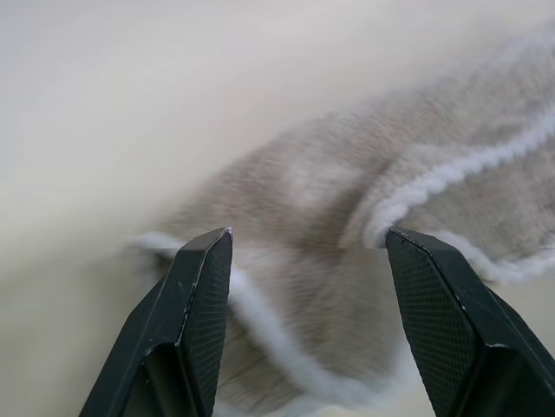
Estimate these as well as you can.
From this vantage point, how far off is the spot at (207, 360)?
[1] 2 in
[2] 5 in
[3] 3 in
3
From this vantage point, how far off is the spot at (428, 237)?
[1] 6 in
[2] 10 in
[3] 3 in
3
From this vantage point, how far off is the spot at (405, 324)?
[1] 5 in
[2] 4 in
2
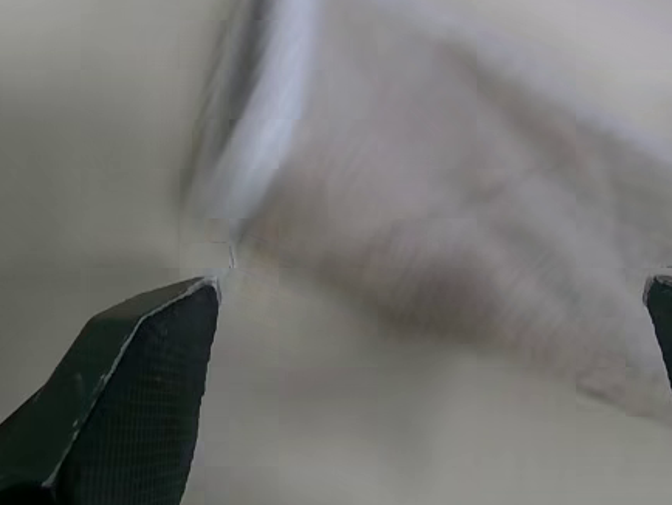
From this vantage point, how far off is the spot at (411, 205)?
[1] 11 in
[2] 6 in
2
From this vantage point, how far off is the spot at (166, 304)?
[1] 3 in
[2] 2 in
1
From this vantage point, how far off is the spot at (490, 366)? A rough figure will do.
6 in
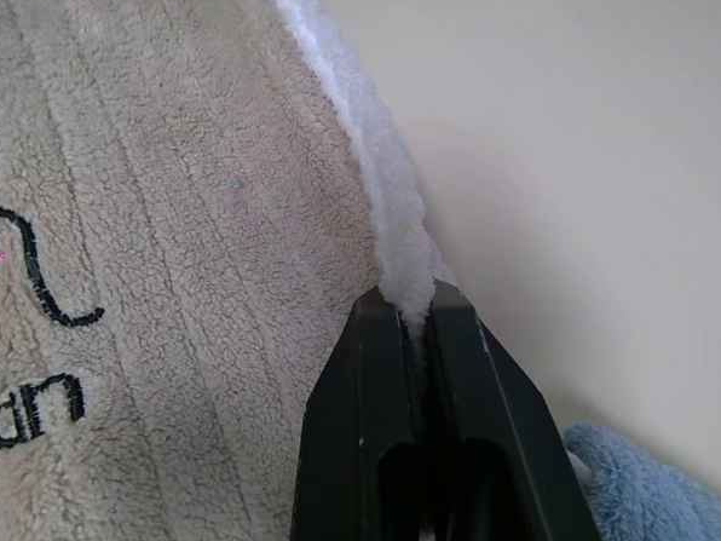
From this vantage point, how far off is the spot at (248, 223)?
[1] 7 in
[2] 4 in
2
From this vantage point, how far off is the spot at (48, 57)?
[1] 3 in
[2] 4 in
2
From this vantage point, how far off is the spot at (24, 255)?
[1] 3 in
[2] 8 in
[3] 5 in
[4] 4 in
4
